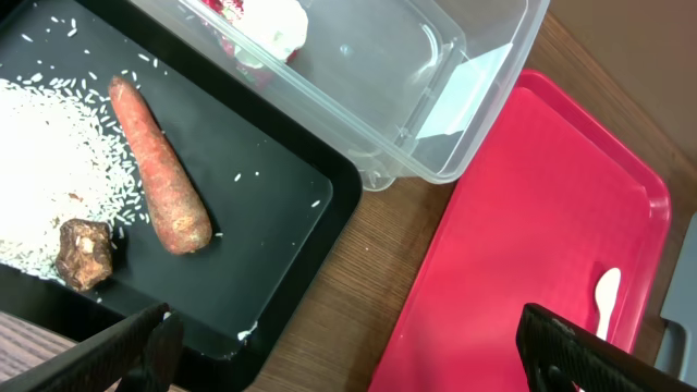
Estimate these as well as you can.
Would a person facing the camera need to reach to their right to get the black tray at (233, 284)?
yes
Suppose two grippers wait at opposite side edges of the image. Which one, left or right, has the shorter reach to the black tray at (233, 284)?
left
